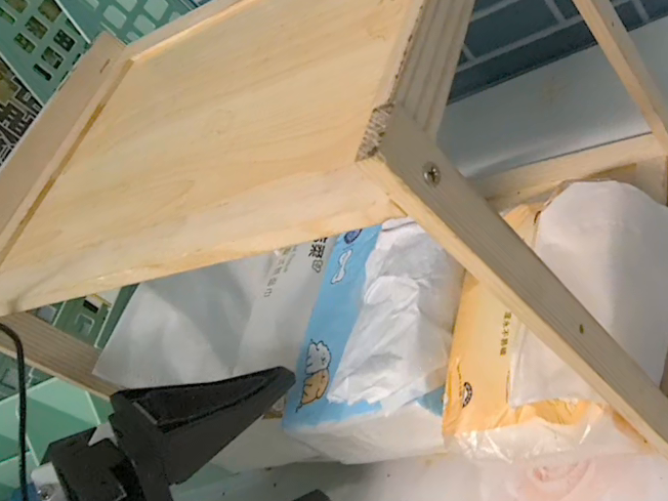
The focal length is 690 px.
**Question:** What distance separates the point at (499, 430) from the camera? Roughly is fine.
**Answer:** About 32 cm.

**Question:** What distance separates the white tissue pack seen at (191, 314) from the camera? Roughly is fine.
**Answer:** About 47 cm.

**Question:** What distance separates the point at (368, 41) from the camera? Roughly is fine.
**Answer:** About 27 cm.

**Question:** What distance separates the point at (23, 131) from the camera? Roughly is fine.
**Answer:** About 61 cm.

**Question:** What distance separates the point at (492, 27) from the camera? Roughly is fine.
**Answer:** About 58 cm.

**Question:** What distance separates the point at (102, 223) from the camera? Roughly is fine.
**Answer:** About 35 cm.

